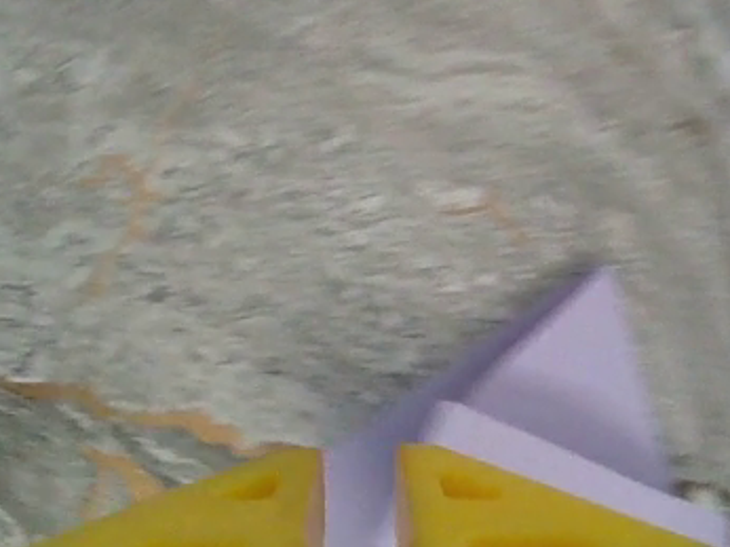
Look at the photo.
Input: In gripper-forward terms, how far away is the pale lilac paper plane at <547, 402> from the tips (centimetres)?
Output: Approximately 5.8 cm.
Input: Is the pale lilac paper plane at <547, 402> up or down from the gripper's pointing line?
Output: Down.
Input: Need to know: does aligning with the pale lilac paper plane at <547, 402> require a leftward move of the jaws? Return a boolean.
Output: False
